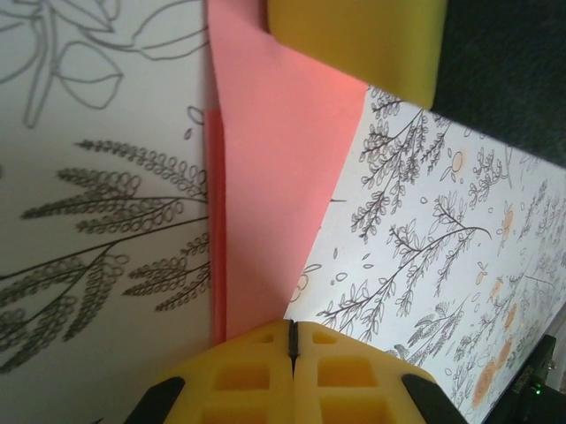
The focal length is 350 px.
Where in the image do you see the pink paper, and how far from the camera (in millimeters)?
[274,177], 81 millimeters

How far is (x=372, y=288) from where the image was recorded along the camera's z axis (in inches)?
4.91

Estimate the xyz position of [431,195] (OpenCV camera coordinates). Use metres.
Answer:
(0.058, -0.007, 0.138)

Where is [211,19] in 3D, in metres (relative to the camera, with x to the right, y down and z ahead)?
(-0.014, -0.036, 0.064)

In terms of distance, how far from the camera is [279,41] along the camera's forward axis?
69mm

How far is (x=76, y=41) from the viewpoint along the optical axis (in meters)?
0.052

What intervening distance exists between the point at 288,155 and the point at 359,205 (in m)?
0.036

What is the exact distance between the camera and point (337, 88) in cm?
8.7

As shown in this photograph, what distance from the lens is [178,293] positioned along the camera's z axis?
74 millimetres

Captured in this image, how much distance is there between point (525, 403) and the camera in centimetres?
32.9

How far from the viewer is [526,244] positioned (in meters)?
0.252

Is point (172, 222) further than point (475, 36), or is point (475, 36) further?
point (172, 222)

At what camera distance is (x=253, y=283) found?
3.33 inches

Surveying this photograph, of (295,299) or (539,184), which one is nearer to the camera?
(295,299)

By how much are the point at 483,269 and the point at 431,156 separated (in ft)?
0.354

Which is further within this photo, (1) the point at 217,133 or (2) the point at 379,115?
(2) the point at 379,115

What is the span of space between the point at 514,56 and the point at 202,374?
0.231 ft

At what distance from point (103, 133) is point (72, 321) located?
0.034 m
